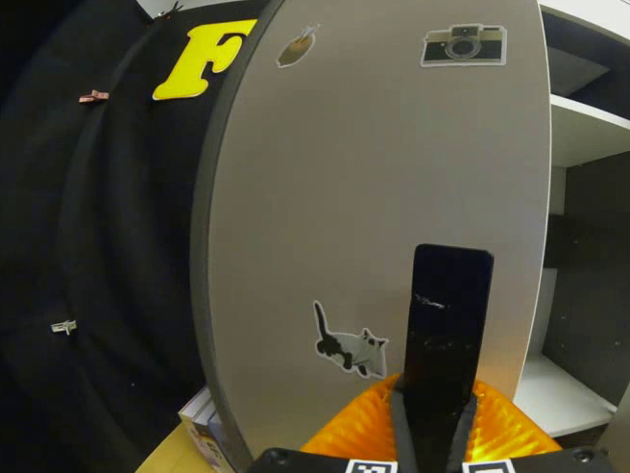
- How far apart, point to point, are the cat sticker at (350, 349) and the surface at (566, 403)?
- Around 399 millimeters
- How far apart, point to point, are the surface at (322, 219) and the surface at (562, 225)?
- Around 497 millimeters
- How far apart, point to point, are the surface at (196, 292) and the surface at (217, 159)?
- Around 125 millimeters
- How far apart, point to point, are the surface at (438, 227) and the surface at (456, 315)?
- Around 53 millimeters
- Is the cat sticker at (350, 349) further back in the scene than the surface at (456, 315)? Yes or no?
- Yes
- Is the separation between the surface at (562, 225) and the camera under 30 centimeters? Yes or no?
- No
